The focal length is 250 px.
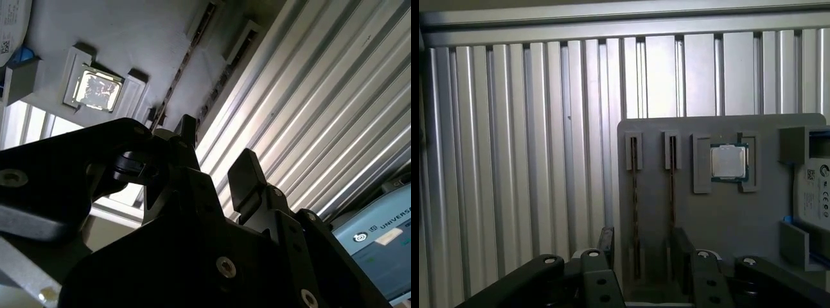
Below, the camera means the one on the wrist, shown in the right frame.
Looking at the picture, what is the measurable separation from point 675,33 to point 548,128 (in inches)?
6.44

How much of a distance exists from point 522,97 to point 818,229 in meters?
0.303

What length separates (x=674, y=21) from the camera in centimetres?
25.6

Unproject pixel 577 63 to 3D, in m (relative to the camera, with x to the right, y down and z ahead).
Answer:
(-0.048, -0.096, 0.261)

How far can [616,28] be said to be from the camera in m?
0.258

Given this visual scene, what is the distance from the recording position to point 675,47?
25.8 centimetres

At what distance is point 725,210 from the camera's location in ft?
0.830

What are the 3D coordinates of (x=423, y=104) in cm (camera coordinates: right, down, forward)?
(-21.5, -5.5, 26.8)

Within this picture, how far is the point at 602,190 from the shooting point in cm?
26.2

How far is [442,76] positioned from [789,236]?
1.263 ft

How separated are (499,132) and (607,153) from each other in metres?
0.117

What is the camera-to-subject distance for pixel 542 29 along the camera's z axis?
10.29 inches

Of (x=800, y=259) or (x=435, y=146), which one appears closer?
(x=800, y=259)

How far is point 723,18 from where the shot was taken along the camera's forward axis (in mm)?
254

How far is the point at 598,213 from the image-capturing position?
0.265 meters

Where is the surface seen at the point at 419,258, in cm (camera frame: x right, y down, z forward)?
(-22.4, 11.1, 27.5)

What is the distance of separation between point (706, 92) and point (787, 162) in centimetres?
10.3

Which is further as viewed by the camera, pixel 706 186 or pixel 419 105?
pixel 419 105

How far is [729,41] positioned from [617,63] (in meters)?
0.115

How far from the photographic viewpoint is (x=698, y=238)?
0.255 m

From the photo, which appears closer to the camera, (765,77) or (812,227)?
(812,227)
